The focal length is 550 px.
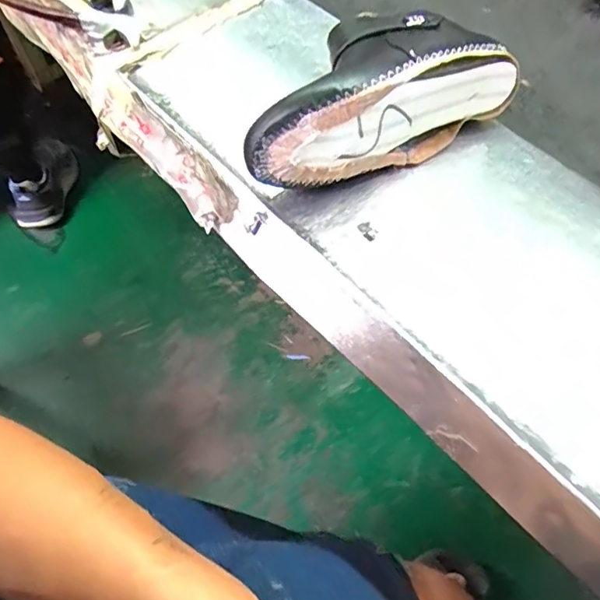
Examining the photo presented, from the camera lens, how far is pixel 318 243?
0.420 m

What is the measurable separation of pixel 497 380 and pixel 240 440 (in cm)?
71.6

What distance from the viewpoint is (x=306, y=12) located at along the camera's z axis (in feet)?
1.808

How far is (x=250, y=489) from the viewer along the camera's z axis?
965 millimetres

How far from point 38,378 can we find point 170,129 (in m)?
0.750

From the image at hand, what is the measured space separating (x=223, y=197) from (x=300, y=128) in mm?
92

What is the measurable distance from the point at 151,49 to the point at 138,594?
0.463m

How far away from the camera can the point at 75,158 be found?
4.216 feet

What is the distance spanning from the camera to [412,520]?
93.9 centimetres

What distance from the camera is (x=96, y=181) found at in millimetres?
1316

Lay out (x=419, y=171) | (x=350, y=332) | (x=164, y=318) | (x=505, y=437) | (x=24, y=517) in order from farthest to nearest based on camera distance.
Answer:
1. (x=164, y=318)
2. (x=419, y=171)
3. (x=350, y=332)
4. (x=505, y=437)
5. (x=24, y=517)

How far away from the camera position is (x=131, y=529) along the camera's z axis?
0.315 m

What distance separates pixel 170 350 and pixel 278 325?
0.717ft

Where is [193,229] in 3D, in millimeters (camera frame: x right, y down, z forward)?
(-234, -155, 1206)

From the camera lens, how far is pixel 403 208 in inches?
16.97

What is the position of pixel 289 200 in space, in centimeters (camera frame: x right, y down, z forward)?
(-0.9, -8.1, 44.5)

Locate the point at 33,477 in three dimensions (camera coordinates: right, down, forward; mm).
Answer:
(-155, 104, 324)

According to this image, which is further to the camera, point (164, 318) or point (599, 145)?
point (164, 318)

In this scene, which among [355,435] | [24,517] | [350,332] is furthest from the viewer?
[355,435]

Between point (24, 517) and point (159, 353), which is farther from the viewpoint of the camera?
point (159, 353)

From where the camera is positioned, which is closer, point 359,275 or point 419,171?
point 359,275

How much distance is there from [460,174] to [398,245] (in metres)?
0.087

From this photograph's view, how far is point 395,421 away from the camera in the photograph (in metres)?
0.993
